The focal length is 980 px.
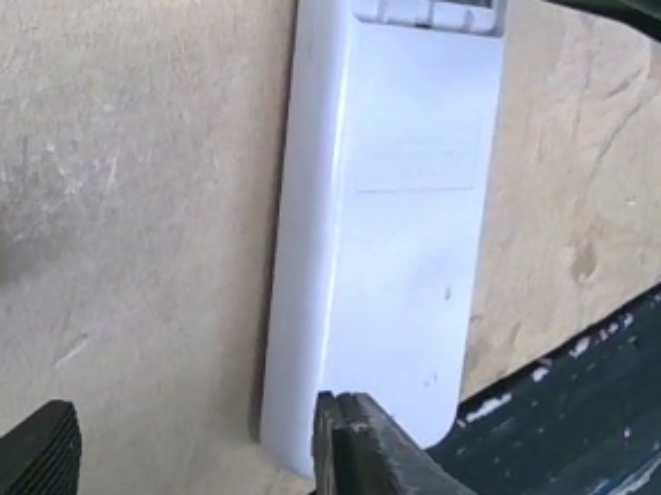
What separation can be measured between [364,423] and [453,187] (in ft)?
0.346

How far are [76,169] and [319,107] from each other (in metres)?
0.051

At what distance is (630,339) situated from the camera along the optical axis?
33.4 centimetres

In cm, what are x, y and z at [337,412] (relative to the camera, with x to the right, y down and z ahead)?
(0.1, 2.2, 13.4)

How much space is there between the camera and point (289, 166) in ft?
0.670

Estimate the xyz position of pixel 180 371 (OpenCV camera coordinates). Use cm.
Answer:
(-3.2, 2.6, 20.6)

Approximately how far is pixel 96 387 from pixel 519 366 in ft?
0.478

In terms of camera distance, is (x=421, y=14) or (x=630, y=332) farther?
(x=630, y=332)

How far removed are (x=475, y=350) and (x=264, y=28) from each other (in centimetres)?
12.2

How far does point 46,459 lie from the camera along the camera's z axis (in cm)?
11.2

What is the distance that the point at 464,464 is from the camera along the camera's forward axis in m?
0.283

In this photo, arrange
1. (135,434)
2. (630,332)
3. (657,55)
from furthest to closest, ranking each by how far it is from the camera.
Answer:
(630,332), (657,55), (135,434)

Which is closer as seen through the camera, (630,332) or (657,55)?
(657,55)

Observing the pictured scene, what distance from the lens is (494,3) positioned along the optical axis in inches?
8.78

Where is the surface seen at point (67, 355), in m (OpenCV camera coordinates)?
(-0.051, 0.021, 0.186)

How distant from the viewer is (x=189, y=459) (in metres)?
0.215

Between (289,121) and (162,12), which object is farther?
(289,121)

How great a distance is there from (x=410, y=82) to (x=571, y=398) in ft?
0.489

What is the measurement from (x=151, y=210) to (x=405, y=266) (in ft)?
0.197

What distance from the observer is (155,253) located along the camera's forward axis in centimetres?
19.4

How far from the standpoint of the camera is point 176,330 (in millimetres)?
203

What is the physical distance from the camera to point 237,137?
201 mm

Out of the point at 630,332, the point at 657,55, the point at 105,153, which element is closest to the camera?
the point at 105,153
